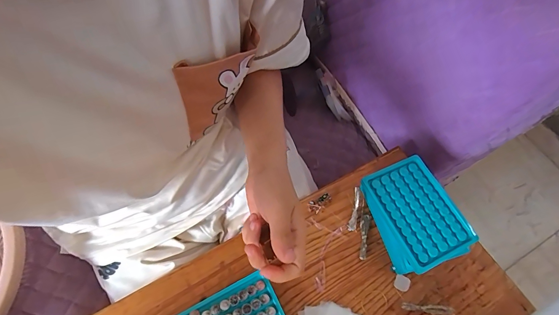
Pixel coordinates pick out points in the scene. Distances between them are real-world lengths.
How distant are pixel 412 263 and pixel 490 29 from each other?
0.296m

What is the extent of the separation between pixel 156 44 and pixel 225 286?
0.297 m

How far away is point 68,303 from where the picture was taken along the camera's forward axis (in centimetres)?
46.0

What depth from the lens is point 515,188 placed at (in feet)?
3.518

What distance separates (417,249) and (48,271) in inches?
20.79

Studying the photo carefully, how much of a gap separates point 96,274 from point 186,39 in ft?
1.272

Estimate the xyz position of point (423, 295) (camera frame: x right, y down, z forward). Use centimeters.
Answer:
(19.2, 18.3, 40.2)

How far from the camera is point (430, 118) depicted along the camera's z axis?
46.1 centimetres

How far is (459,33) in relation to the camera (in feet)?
1.273

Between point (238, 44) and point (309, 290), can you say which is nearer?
point (238, 44)

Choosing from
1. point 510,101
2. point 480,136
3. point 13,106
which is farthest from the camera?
point 480,136

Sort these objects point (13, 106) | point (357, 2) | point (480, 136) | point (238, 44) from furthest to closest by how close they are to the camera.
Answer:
point (357, 2) > point (480, 136) > point (238, 44) > point (13, 106)

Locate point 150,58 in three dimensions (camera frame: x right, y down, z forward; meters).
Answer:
(-0.104, -0.080, 0.249)

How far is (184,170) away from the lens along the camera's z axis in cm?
38.4

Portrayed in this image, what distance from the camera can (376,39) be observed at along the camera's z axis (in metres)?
0.515

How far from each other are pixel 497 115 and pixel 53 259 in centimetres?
67.1

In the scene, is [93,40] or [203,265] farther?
[203,265]

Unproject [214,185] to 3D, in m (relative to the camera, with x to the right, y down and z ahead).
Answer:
(-0.089, 0.039, 0.430)

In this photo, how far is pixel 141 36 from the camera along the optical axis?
0.234 meters

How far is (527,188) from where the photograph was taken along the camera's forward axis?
3.456ft

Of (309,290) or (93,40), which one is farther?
(309,290)

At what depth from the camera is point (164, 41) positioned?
9.67 inches

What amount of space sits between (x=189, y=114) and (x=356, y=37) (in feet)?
1.243
